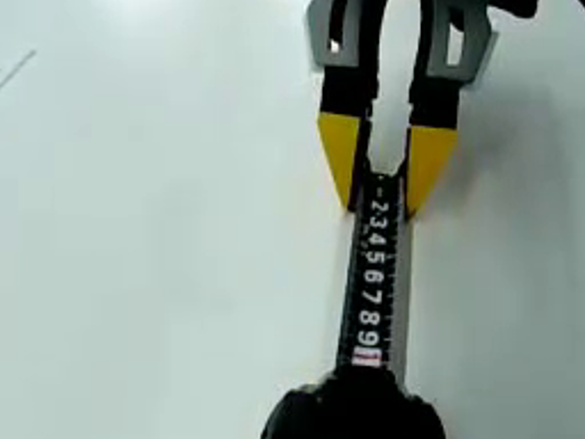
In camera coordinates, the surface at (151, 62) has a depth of 0.38 meters.
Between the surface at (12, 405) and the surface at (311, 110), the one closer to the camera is the surface at (12, 405).
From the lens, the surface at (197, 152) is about 0.29 meters away.
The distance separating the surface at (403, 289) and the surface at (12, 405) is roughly 0.19 meters.
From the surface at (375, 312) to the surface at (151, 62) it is 0.29 meters.
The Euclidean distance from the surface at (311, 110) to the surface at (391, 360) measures 0.18 meters.
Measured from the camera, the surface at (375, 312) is 0.19 meters away.
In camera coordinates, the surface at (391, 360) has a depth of 0.18 meters.
